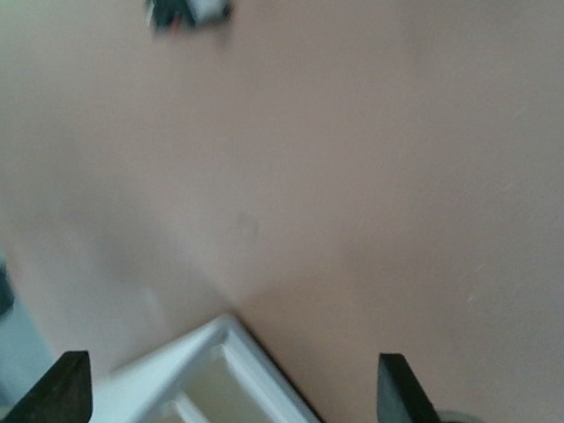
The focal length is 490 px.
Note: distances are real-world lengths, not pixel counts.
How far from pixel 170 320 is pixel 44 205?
205 mm

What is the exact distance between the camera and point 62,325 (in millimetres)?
696

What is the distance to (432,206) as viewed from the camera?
1.000 feet

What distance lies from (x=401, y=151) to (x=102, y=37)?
0.259 meters

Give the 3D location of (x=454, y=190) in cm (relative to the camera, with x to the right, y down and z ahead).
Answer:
(10.2, -1.3, 29.2)

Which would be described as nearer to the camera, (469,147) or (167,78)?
(469,147)

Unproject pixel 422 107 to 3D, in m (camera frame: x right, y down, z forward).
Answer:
(0.080, -0.060, 0.279)

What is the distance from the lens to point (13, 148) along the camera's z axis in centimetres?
54.3

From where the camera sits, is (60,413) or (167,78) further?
(167,78)

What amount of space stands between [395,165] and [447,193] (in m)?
0.036

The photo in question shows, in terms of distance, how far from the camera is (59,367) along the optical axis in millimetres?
135

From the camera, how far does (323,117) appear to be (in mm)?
316

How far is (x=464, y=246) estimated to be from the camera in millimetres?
306

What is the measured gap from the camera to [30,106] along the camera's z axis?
0.485 meters

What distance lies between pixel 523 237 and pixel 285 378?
27.0 centimetres

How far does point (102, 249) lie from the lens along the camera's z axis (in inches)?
21.19

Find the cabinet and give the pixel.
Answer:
[225, 418]

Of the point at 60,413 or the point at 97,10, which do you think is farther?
the point at 97,10
